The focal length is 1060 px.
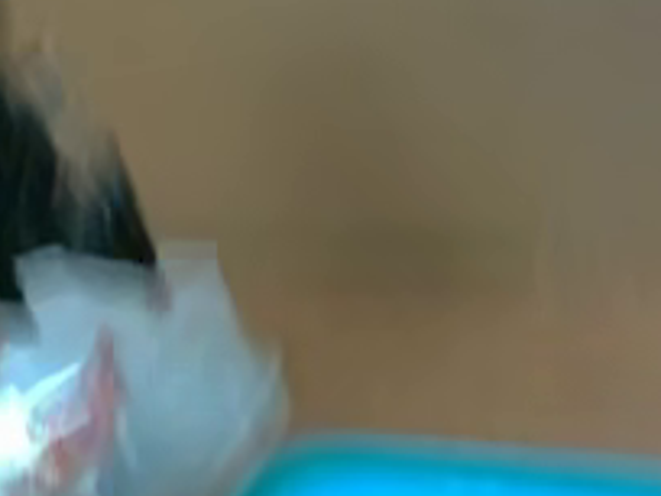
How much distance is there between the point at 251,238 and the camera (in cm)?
79.0

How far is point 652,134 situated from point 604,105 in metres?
0.029

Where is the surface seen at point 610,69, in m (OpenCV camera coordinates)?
(0.142, -0.093, 0.594)

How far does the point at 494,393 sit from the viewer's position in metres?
0.696

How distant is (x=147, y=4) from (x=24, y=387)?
28.9cm

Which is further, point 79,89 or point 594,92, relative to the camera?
point 79,89

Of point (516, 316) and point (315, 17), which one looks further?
point (516, 316)

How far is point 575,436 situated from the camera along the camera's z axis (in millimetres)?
645

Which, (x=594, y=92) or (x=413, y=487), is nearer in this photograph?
(x=594, y=92)

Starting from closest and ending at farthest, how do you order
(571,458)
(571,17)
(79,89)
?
1. (571,17)
2. (571,458)
3. (79,89)

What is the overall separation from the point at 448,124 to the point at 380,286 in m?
0.149

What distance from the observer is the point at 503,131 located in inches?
25.34

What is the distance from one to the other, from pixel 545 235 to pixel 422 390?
0.132 metres

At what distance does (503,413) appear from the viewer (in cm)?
67.8

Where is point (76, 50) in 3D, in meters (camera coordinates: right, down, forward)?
(-0.188, -0.147, 0.761)

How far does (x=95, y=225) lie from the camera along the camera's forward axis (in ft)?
1.700

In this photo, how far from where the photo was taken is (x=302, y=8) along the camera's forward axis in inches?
25.72

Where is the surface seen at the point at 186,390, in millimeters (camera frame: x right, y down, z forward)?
(-89, 87, 637)

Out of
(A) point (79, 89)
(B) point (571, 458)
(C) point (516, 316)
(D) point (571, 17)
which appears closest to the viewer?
(D) point (571, 17)

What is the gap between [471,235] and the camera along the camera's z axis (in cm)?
69.8

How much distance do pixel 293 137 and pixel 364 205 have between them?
66 mm

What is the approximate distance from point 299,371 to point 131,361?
23.1 cm

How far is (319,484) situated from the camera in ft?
2.231
